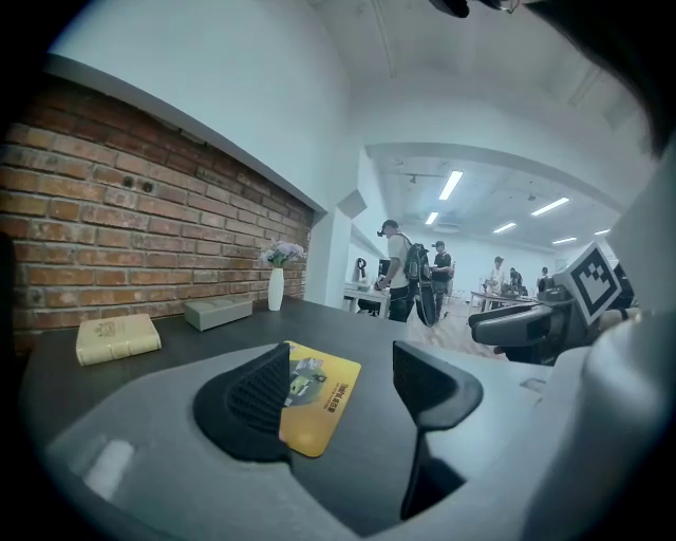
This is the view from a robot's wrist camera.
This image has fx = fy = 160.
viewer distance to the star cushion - not in the image
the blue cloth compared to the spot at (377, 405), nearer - no blue cloth in view
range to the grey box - 0.46m
